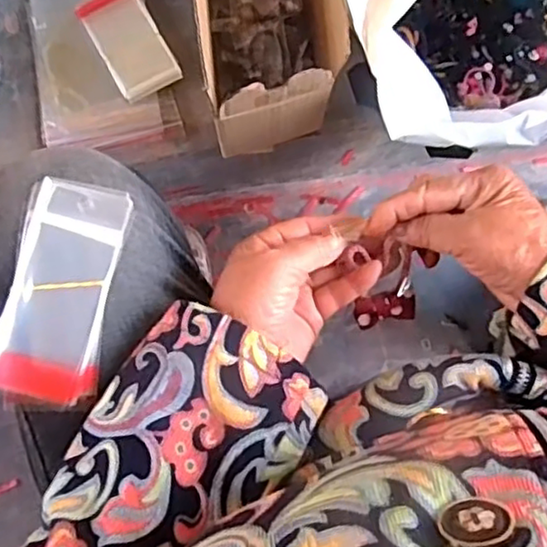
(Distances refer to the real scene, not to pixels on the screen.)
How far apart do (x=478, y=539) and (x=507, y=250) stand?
0.179 m

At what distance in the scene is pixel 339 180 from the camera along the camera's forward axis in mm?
864

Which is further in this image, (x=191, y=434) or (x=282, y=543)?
(x=191, y=434)

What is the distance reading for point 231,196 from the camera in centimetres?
85.2

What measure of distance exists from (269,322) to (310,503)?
0.430 feet

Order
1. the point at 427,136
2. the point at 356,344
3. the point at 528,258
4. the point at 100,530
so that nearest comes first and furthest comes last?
the point at 100,530 → the point at 528,258 → the point at 427,136 → the point at 356,344

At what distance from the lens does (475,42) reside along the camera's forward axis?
0.660 m

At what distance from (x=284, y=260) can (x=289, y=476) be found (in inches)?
4.51

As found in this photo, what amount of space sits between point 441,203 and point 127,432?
0.704 feet

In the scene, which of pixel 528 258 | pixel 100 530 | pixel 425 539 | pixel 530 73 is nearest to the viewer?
pixel 425 539

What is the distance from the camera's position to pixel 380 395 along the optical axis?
37.2cm

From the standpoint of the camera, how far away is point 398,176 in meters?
0.871

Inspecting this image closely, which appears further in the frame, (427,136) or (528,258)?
(427,136)

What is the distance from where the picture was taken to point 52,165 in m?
0.398

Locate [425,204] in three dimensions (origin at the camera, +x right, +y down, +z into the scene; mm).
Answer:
(89, -40, 384)

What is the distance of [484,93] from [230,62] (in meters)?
0.261

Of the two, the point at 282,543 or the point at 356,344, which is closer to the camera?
the point at 282,543

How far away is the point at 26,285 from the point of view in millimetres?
370

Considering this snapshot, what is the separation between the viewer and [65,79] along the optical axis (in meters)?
0.671

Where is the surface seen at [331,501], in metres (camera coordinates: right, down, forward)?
(0.021, 0.083, 0.249)

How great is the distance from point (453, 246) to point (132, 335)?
0.193 m

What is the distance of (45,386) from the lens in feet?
1.217

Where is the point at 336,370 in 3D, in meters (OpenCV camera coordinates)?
(0.080, 0.122, 0.852)
